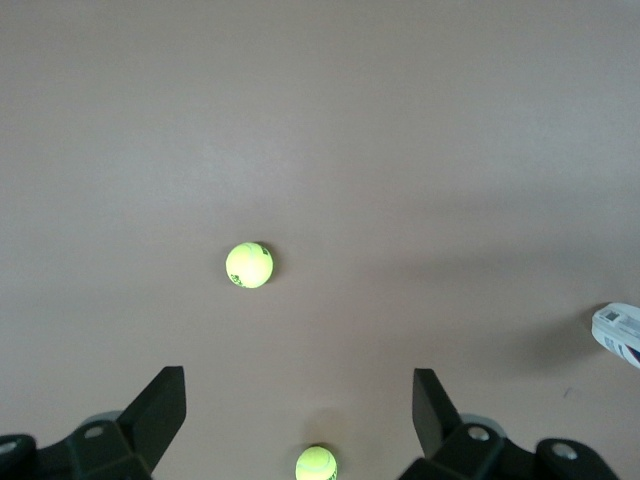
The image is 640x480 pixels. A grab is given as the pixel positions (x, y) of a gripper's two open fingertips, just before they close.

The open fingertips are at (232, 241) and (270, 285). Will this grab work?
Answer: Yes

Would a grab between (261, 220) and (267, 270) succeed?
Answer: No

